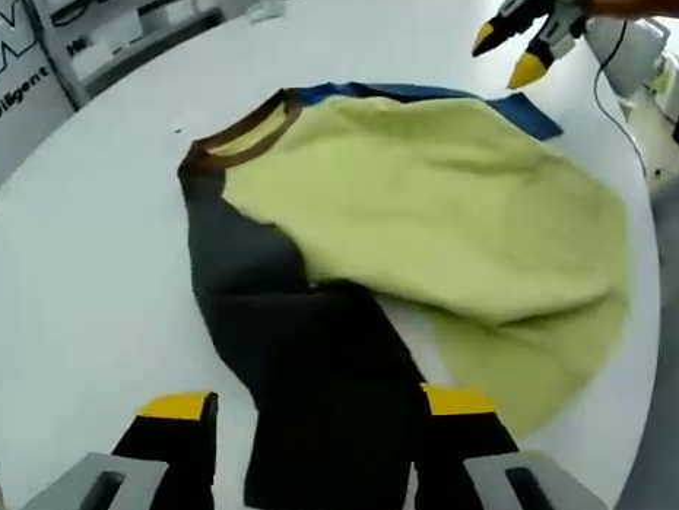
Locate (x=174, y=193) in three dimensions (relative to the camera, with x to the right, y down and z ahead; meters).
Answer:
(-0.165, -0.062, 0.277)

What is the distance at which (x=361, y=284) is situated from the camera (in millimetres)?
177

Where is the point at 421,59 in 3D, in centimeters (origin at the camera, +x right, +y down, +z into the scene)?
(14.0, -31.5, 42.0)

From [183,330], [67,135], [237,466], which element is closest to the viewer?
[237,466]

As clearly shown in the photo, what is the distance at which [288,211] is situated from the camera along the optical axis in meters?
0.23

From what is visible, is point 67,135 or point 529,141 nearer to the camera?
point 529,141

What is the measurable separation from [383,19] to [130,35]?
77.58 inches

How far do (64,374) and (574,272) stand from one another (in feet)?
1.37

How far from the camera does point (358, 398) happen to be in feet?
0.52

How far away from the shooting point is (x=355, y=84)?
0.34 m

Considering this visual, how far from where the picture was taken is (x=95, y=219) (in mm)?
273

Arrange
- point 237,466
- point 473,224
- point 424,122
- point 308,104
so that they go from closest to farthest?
point 237,466, point 473,224, point 424,122, point 308,104

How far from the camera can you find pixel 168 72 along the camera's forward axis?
54.7 cm

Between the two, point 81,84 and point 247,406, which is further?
point 81,84

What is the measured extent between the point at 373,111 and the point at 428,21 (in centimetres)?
56.4

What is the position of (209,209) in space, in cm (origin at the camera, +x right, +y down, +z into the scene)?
(-10.1, -3.5, 22.5)

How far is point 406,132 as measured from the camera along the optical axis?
279mm

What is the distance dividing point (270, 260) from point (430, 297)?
9.0cm

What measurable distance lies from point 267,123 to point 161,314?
232 millimetres

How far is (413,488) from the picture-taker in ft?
0.43

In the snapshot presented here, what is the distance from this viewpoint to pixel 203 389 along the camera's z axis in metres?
0.17

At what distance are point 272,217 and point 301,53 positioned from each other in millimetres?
420
